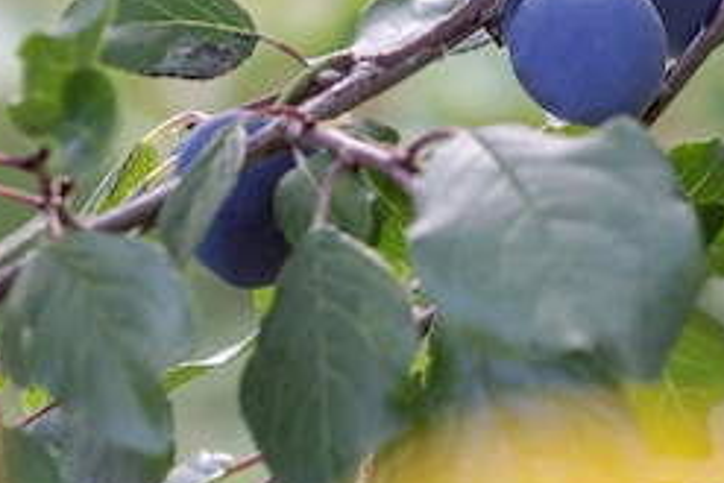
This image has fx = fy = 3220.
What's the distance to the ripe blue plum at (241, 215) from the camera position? 51.6 centimeters.
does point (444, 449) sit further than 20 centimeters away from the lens Yes.
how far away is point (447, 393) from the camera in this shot 47.8 centimeters.
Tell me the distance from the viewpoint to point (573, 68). 52.7 centimeters.
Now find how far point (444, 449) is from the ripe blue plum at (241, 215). 6.4 centimeters.
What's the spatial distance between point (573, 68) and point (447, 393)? 7.0 centimeters.
